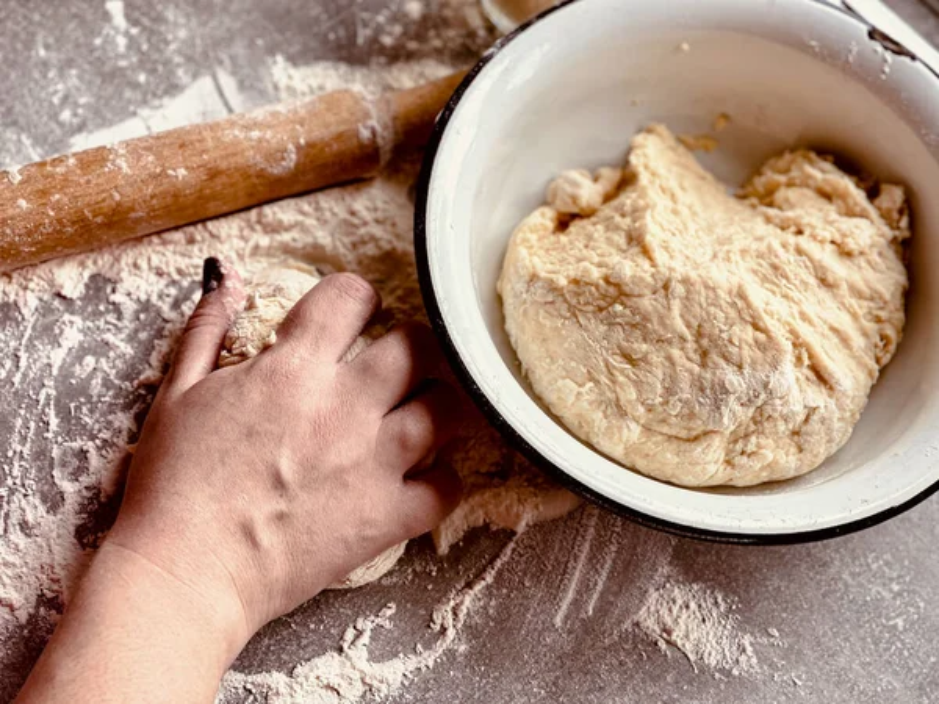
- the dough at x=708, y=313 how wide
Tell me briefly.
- 163 mm wide.
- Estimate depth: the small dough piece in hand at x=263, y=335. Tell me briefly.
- It's roughly 560 mm from the lens.
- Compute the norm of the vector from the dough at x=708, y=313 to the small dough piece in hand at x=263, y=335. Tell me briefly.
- Roughly 182 mm in a straight line.
